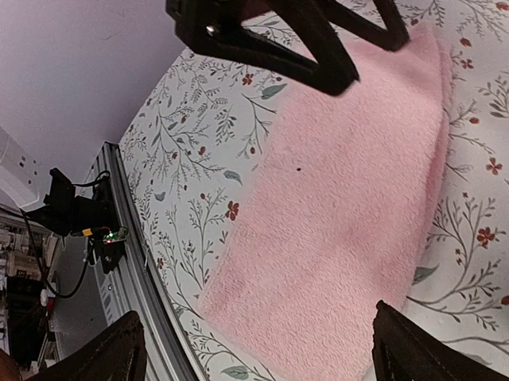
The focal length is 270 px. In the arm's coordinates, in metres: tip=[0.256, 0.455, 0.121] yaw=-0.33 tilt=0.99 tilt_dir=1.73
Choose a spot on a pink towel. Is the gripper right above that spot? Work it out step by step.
Pink towel: at (332, 222)
Where the gripper would land: (348, 305)
Offset right in the image ≈ -0.006 m
Offset up in the image ≈ 0.064 m
Image right, in the arm's axes = (cos(yaw), sin(yaw)) = (cos(-0.33), sin(-0.33)) = (0.946, -0.324)
Image up, in the arm's axes = (-sin(yaw), cos(yaw)) = (0.324, 0.946)
Move = offset right × image right + offset up × image up = -0.006 × (0.946, -0.324) + 0.064 × (0.324, 0.946) = (0.015, 0.062) m
New position = tip + move = (0.256, 0.455) + (0.015, 0.062) = (0.271, 0.517) m
Length of the move = √(0.015² + 0.062²) = 0.064 m
Lined up (within 0.02 m)? 0.064 ≥ 0.02, so no
